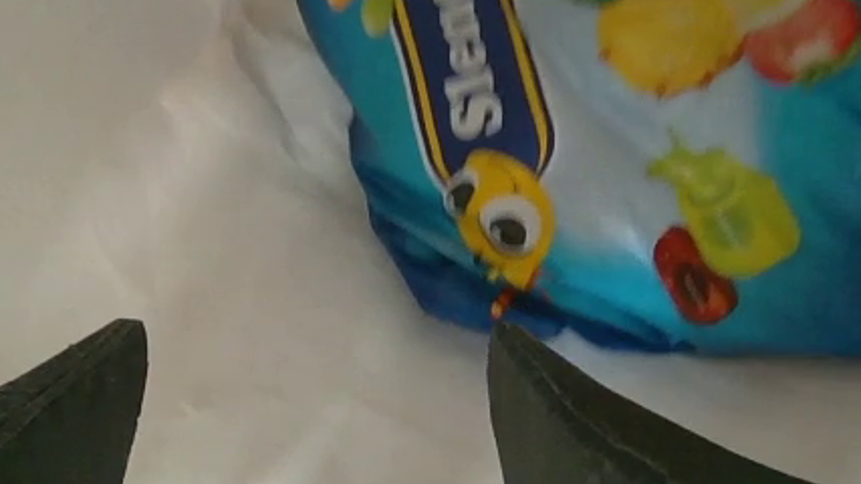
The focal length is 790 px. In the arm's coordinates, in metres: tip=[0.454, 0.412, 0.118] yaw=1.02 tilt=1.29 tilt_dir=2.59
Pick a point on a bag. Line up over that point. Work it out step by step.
Bag: pixel (672, 214)
Where the gripper would land: (325, 437)
Error right in the image: about 0.101 m
Error up in the image: about 0.056 m
Image right, in the arm's axes = (cos(yaw), sin(yaw)) = (cos(1.02), sin(1.02)) = (0.523, 0.852)
Image up, in the arm's axes = (-sin(yaw), cos(yaw)) = (-0.852, 0.523)
Move = error right * image right + error up * image up = 0.101 * (0.523, 0.852) + 0.056 * (-0.852, 0.523) = (0.005, 0.115) m
Target = tip + move = (0.454, 0.412) + (0.005, 0.115) = (0.459, 0.527) m
Length of the move = sqrt(0.005^2 + 0.115^2) = 0.115 m
Lined up before the move (within 0.02 m)? 0.115 >= 0.02, so no
